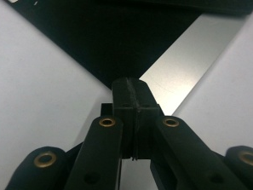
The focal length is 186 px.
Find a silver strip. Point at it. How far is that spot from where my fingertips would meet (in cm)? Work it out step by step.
Where the fingertips would meet: pixel (125, 94), depth: about 10.8 cm
Silver strip: pixel (186, 54), depth: about 13.2 cm
Ahead = object depth - fingertip depth = 13.2 - 10.8 = 2.4 cm
Right of the fingertips: about 4.5 cm
Down from the fingertips: about -2.9 cm
Total distance = sqrt(ahead^2 + right^2 + down^2) = sqrt(2.4^2 + 4.5^2 + (-2.9)^2) = 5.9 cm
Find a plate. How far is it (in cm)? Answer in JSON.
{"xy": [115, 38], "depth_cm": 12.4}
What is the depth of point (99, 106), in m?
0.111
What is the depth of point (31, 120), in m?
0.104
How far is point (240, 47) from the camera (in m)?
0.139
